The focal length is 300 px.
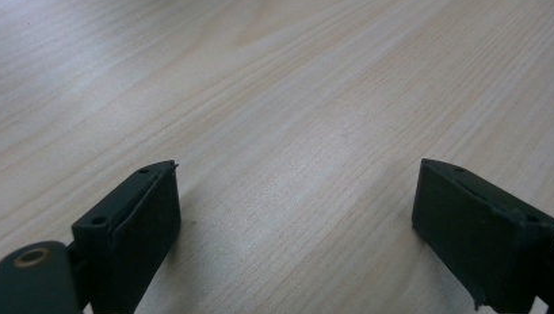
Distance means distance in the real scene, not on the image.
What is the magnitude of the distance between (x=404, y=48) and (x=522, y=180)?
82 millimetres

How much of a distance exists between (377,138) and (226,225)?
0.235 feet

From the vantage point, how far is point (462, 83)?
0.14 m

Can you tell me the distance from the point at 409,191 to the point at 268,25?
11.1cm

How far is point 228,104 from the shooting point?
13.3 centimetres

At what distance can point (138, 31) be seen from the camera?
6.10 inches

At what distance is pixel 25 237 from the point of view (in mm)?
103

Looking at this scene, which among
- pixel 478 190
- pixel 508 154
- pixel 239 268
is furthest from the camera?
pixel 508 154

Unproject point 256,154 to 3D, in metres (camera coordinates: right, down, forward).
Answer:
(-0.008, -0.001, 0.121)

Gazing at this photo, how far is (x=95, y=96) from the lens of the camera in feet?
0.44

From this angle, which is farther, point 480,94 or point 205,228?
point 480,94

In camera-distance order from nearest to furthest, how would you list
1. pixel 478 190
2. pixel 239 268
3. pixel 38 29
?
pixel 478 190 → pixel 239 268 → pixel 38 29

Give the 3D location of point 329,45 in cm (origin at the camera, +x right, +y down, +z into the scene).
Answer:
(2.7, -5.8, 15.3)

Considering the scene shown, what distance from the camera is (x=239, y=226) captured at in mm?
107

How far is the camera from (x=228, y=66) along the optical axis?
0.472 ft

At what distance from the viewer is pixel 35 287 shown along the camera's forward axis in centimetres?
4.7

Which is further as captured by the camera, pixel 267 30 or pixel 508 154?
pixel 267 30

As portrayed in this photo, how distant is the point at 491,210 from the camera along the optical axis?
61 mm

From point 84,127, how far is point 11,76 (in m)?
0.05

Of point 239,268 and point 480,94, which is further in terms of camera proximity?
point 480,94

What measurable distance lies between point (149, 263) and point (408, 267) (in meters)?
0.08

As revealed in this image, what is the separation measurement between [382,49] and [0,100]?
0.18m

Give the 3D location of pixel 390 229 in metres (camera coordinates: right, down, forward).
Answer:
(0.041, 0.026, 0.108)
